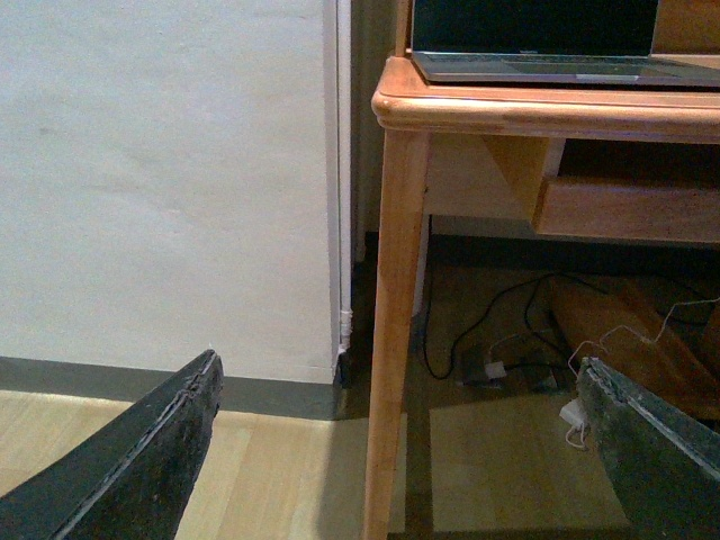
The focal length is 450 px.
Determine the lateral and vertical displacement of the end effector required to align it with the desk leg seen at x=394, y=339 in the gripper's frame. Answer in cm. 2.9 to the right / 23.1 down
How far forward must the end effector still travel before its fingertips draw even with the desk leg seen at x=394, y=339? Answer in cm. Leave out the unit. 30.8
